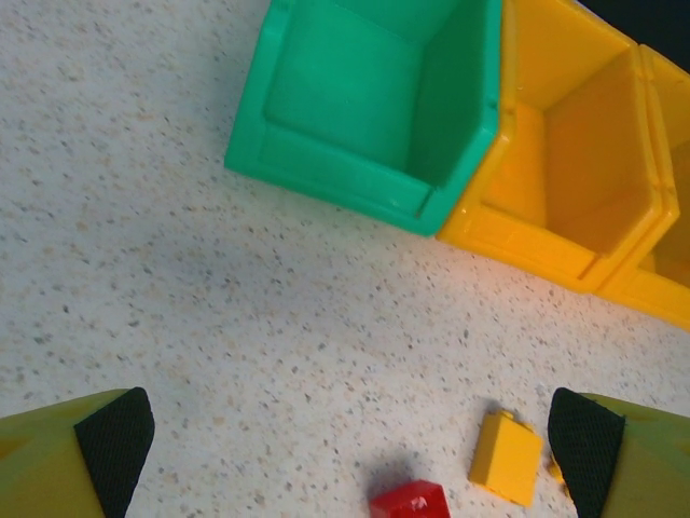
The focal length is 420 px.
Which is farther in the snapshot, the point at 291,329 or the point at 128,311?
the point at 291,329

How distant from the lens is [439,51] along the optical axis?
288mm

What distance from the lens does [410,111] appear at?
0.294 metres

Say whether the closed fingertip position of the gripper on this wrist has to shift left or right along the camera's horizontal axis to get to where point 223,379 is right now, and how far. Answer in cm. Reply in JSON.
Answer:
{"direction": "left", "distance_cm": 5.9}

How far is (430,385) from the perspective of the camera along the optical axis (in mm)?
241

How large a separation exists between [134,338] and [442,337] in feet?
0.550

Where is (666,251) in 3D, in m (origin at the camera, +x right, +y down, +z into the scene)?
(0.256, -0.005, 0.330)

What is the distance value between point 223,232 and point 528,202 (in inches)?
8.75

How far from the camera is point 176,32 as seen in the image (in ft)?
0.815

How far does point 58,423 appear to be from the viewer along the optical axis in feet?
0.236

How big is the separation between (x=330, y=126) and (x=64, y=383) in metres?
0.196

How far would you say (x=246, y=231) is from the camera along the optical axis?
0.745 feet

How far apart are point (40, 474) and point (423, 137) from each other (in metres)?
0.250

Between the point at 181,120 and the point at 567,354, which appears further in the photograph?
the point at 567,354

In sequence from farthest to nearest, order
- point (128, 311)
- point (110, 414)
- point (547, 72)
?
point (547, 72), point (128, 311), point (110, 414)

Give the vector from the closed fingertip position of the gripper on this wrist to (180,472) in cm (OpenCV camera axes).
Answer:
(-7.3, 5.9, 8.9)

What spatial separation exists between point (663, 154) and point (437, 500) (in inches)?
9.63

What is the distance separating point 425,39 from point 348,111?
0.317 ft

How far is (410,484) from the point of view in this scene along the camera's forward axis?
0.705 feet

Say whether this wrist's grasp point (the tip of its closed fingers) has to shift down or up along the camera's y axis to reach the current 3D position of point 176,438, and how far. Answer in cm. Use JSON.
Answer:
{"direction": "down", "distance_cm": 4.6}

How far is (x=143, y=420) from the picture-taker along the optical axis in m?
0.091

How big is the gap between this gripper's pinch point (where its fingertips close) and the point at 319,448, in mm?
129

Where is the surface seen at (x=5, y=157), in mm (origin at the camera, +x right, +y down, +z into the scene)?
(-158, -47, 194)

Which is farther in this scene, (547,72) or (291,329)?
(547,72)

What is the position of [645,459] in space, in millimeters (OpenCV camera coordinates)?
(47, 31, 65)

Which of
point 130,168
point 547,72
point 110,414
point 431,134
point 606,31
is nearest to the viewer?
point 110,414

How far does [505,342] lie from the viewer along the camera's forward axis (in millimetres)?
270
